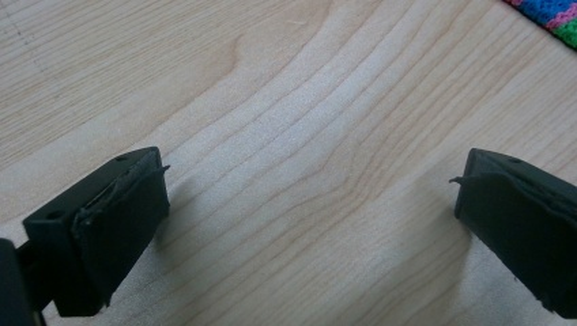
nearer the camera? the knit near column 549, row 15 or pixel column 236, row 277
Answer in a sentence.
I'd say pixel column 236, row 277.
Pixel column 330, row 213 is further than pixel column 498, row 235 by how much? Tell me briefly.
Looks like 25 mm.
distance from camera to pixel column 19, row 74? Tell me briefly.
118 mm from the camera.
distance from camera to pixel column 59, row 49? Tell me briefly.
Depth: 123 mm.
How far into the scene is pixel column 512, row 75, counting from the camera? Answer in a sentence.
It's roughly 118 mm from the lens.
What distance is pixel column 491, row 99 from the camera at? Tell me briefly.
About 114 mm.
